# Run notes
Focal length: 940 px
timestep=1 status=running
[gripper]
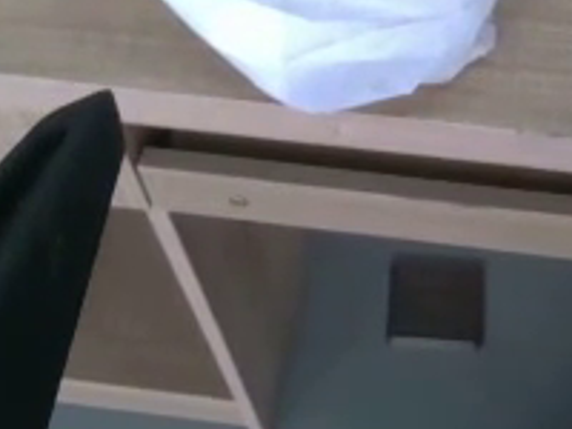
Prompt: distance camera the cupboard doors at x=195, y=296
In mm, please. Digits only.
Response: 719

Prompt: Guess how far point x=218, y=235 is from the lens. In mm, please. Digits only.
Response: 732

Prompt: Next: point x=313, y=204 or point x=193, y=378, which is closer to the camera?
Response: point x=313, y=204

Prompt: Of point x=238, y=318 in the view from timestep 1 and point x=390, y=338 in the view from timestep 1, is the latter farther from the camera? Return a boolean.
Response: true

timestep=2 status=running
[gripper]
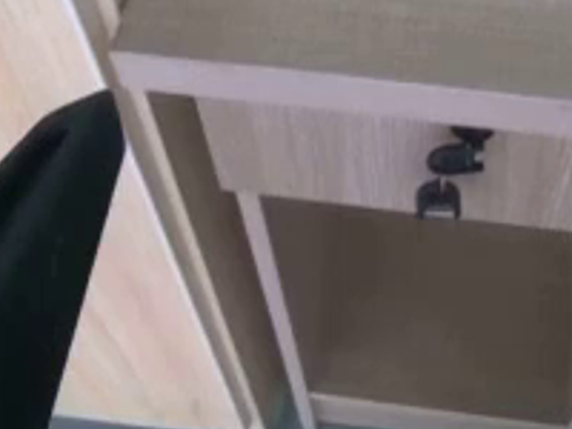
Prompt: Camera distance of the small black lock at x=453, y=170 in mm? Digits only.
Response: 465

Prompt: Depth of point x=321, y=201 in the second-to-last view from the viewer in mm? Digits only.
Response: 531

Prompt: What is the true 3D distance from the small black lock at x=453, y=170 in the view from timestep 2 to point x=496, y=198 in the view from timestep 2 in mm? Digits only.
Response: 66

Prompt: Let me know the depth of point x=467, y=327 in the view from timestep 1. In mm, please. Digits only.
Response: 1101

